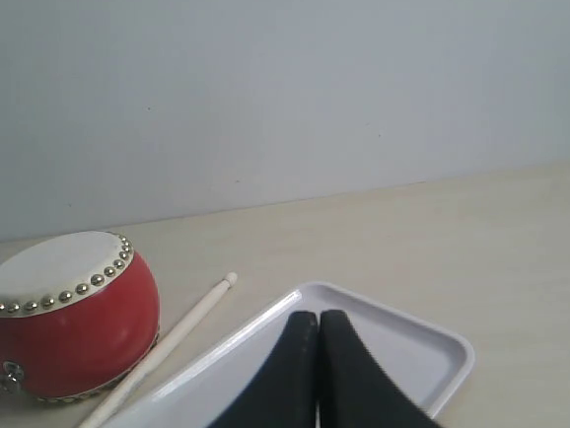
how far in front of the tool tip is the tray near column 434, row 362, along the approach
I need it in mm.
About 221 mm.
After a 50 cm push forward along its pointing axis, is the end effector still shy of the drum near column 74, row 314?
No.
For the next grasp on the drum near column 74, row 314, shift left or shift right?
The drum near column 74, row 314? left.
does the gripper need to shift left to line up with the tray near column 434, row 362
No.
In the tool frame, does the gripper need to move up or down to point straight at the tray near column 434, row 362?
In gripper coordinates, pointing straight at the tray near column 434, row 362 requires the gripper to move down.
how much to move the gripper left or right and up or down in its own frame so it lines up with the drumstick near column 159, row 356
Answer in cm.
It's 13.7 cm left and 20.1 cm down in the gripper's frame.
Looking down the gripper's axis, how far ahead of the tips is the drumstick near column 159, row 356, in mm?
Close to 266 mm.
